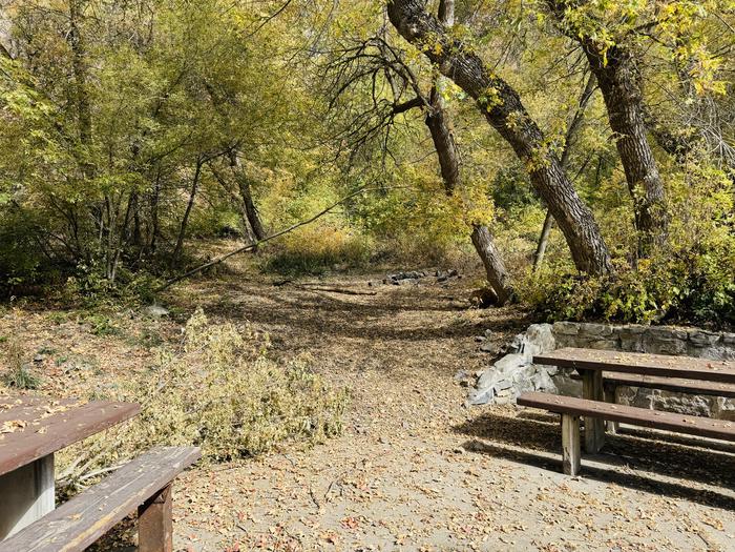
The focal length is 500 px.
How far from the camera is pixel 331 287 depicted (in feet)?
40.3

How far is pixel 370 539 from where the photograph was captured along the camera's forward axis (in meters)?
2.77

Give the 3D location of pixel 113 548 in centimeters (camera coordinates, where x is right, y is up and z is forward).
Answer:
(-139, -149, 273)

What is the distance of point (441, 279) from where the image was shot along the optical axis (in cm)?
1340

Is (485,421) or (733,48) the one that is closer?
(485,421)

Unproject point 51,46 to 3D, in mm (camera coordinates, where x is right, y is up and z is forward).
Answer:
(-4962, 3599, 7832)

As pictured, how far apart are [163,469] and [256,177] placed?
9887mm

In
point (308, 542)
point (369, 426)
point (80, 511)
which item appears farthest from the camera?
point (369, 426)

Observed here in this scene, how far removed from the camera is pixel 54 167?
719 centimetres

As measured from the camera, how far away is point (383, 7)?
6973 mm

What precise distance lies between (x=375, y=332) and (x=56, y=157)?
5121 mm

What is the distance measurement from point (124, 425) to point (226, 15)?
8.61 metres

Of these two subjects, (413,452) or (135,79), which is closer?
(413,452)

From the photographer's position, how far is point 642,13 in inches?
227

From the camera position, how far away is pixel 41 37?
312 inches

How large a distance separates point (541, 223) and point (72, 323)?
13.1m

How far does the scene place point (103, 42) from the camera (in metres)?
8.35

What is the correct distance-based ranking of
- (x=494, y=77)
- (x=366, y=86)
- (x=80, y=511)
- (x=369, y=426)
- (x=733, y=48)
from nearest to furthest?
(x=80, y=511), (x=369, y=426), (x=494, y=77), (x=733, y=48), (x=366, y=86)

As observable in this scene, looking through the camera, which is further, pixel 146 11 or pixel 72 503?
pixel 146 11

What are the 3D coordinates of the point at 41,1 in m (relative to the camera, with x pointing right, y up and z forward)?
(-5.69, 4.78, 8.69)

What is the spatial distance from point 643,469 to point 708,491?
17.5 inches

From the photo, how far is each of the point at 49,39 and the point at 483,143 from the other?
907 cm

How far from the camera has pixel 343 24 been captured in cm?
669
